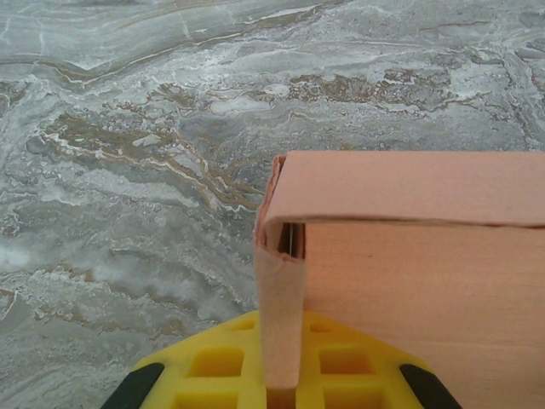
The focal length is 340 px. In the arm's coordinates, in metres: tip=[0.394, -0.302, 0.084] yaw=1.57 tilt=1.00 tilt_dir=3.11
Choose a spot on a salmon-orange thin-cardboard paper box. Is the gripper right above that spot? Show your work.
Salmon-orange thin-cardboard paper box: pixel (458, 215)
Where the gripper would land: (281, 330)
Offset right in the image: about 0.027 m
Offset up in the image: about 0.009 m
Image right, in the arm's axes = (cos(yaw), sin(yaw)) = (cos(1.57), sin(1.57)) = (0.001, 1.000)
Image up, in the arm's axes = (-sin(yaw), cos(yaw)) = (-1.000, 0.001)
Move = offset right * image right + offset up * image up = 0.027 * (0.001, 1.000) + 0.009 * (-1.000, 0.001) = (-0.009, 0.027) m
Target = tip + move = (0.394, -0.302) + (-0.009, 0.027) = (0.385, -0.275) m
Length of the move = sqrt((-0.009)^2 + 0.027^2) = 0.028 m
Lined up (within 0.02 m)? 0.028 >= 0.02, so no
